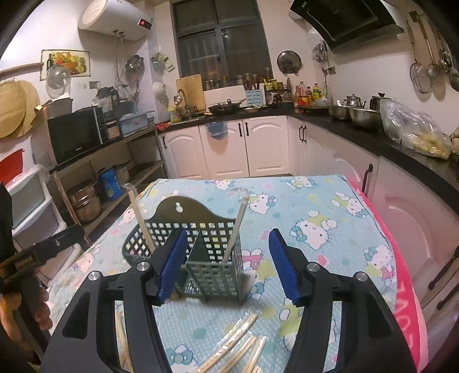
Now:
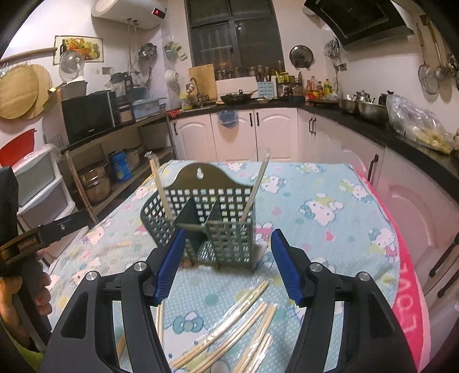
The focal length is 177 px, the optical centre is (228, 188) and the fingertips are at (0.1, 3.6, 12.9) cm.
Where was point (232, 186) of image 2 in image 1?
[213, 220]
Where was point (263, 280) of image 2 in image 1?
[252, 313]
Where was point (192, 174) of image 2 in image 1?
[171, 208]
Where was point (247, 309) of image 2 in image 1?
[236, 342]
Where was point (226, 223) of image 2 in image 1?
[208, 263]
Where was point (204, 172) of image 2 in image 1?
[183, 206]
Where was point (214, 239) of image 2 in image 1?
[198, 277]
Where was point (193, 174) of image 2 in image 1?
[172, 208]
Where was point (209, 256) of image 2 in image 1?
[195, 290]
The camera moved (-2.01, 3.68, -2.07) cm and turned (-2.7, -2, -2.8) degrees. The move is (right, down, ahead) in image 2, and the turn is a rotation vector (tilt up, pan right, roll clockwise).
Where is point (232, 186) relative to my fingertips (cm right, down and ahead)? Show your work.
Match in image 1: (213, 220)
Lens distortion: small
Corrected for the turn = (213, 220) rotated by (2.7, 2, 2.8) degrees = (218, 211)
Shift in y = 211 - 186 = 25 px
Pixels from centre = 211 - 188 = 23 px
Depth = (focal length * move down - pixels from centre * move ahead) / shift = (177 * 3.68 - 23 * (-2.07)) / 25 = (651.36 - (-47.61)) / 25 = 698.97 / 25 = 28.0 cm
Right of the camera = (x - centre x) * depth / focal length = (232 - 228) * 28.0 / 177 = 0.6 cm
Down from the camera = (y - centre y) * depth / focal length = (186 - 188) * 28.0 / 177 = -0.3 cm
Offset = (right, down, depth) - fingertips = (0.6, -0.3, 28.0) - (0.1, 3.6, 12.9) = (0.5, -3.9, 15.1) cm
Between the fingers? no
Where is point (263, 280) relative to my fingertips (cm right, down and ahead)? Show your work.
Match in image 1: (252, 313)
Lens distortion: too large to triangulate
Depth: about 24.6 cm
Right of the camera: about 5.6 cm
Down from the camera: about 14.3 cm
Offset = (right, down, depth) - fingertips = (5.6, 14.3, 24.6) - (0.1, 3.6, 12.9) = (5.5, 10.7, 11.7) cm
Between the fingers? no
